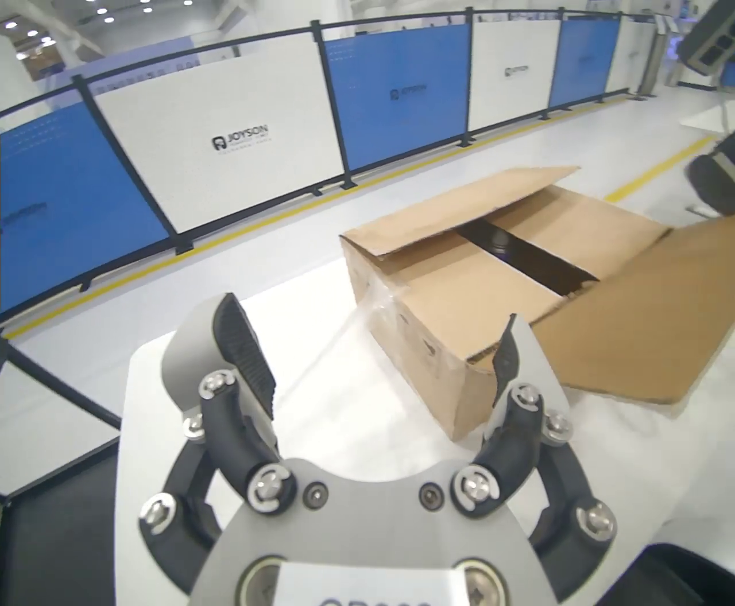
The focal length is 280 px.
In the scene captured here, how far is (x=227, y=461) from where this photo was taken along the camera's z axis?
0.07 m

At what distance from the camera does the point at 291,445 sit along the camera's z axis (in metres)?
0.34

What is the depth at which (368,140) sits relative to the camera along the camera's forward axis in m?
2.47

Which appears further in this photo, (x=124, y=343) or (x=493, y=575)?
(x=124, y=343)

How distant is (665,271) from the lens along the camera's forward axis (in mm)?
228

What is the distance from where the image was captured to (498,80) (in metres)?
2.78

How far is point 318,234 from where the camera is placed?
204.4 centimetres

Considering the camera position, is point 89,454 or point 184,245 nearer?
point 89,454

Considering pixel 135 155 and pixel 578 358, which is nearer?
pixel 578 358

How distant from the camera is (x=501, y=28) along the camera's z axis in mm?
2479

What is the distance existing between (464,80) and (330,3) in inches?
54.14

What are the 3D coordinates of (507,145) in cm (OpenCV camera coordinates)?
(143.0, -170.0, 287.5)

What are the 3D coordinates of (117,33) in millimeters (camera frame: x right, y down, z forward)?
(-1951, -2046, 1799)

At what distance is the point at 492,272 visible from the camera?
10.69 inches

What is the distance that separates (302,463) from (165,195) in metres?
2.46

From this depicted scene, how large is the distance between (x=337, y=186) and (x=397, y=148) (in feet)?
2.30

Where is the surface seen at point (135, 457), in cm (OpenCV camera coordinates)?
(-32.1, 20.7, 34.6)

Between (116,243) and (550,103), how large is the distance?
4871 millimetres

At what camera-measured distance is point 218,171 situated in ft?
6.48

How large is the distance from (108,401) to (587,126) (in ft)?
16.25

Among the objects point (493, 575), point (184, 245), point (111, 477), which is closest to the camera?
point (493, 575)

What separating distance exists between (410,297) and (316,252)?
5.598 ft

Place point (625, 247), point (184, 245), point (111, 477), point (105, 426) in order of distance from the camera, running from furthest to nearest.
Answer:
1. point (184, 245)
2. point (105, 426)
3. point (111, 477)
4. point (625, 247)
